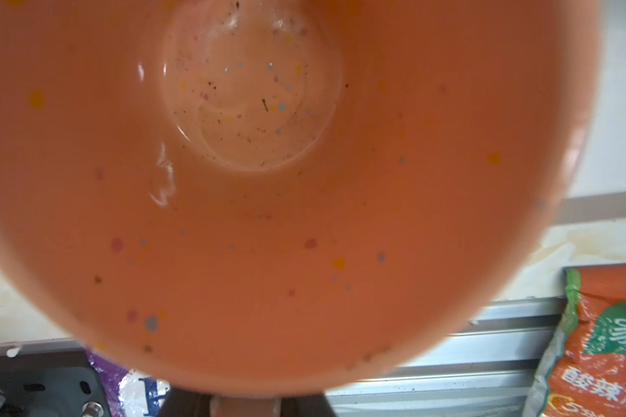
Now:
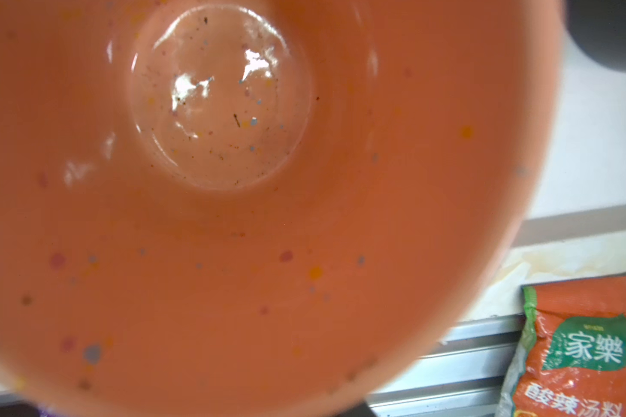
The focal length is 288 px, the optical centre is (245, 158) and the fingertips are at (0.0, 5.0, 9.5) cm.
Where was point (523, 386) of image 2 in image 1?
[560, 369]
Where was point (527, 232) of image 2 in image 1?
[572, 210]
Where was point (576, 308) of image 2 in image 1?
[625, 293]
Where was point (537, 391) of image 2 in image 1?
[576, 375]
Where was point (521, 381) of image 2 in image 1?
[558, 364]
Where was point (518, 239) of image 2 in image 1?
[561, 218]
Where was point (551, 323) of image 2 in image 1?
[595, 307]
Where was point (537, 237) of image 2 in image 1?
[584, 215]
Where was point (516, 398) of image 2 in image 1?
[552, 381]
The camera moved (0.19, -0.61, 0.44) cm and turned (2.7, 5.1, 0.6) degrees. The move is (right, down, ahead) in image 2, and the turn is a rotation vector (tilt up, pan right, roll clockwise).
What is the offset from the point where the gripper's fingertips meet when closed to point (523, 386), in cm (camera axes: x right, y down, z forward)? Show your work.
In image 1: (560, 369)
Lens distortion: small
Corrected for the turn = (560, 369) rotated by (-2.7, -5.1, -0.6) degrees = (520, 368)
Disparity in y = 368 - 386 = -18 px
Pixels from centre = 368 - 158 = 210 px
Depth = (focal length × move down - pixels from centre × move ahead) / disparity = (288 × (-0.61) - 210 × 0.44) / (-18) = (-175.68 - 92.4) / (-18) = -268.08 / (-18) = 14.9 cm
Right of the camera ≈ 14.4 cm
Down from the camera ≈ 11.1 cm
Offset = (right, down, depth) - fingertips = (14.4, 11.1, 14.9) - (0.0, 5.0, 9.5) = (14.4, 6.1, 5.4) cm
Would the fingertips close on that exact spot? no
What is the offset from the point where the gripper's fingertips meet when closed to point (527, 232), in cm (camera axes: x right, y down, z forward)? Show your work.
In image 1: (572, 210)
Lens distortion: small, but non-square pixels can throw off triangulation
Depth by eye ≈ 13.9 cm
Right of the camera ≈ 13.7 cm
Down from the camera ≈ 3.4 cm
Offset = (right, down, depth) - fingertips = (13.7, 3.4, 13.9) - (0.0, 5.0, 9.5) = (13.7, -1.6, 4.4) cm
Would the fingertips close on that exact spot? no
